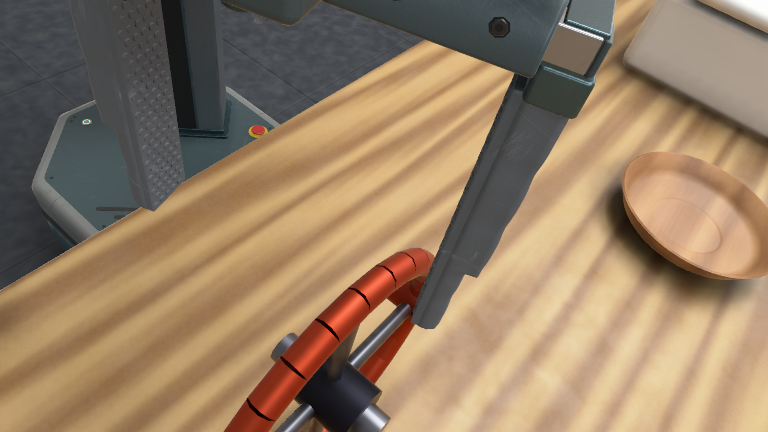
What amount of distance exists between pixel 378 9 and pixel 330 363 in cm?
20.5

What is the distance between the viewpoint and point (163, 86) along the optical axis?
0.673 feet

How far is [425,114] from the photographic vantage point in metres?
0.659

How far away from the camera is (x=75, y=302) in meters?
0.428

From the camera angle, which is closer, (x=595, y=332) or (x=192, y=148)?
(x=595, y=332)

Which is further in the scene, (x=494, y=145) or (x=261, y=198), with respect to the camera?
(x=261, y=198)

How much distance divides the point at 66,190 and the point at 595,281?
3.590ft

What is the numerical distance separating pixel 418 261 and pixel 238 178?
1.046 feet

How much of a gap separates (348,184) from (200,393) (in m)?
0.253

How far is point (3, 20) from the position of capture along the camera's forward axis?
6.135ft

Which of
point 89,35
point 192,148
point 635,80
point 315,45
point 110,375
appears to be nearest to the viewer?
point 89,35

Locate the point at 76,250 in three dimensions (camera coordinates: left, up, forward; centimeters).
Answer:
(26.5, -3.0, 45.8)

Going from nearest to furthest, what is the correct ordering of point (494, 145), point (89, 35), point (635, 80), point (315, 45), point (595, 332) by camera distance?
point (494, 145)
point (89, 35)
point (595, 332)
point (635, 80)
point (315, 45)

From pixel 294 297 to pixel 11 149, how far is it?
1.466 metres

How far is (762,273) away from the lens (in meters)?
0.533

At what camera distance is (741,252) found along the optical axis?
581 millimetres

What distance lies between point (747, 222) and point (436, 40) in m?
0.636

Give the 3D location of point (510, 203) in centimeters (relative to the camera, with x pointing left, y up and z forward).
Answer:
(-3.8, 0.4, 15.9)

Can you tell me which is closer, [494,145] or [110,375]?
[494,145]

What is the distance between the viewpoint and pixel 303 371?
0.218 metres

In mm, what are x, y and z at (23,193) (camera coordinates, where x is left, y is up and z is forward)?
(972, 61, 1430)

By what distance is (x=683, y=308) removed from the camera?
1.748 ft

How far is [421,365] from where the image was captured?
17.51 inches
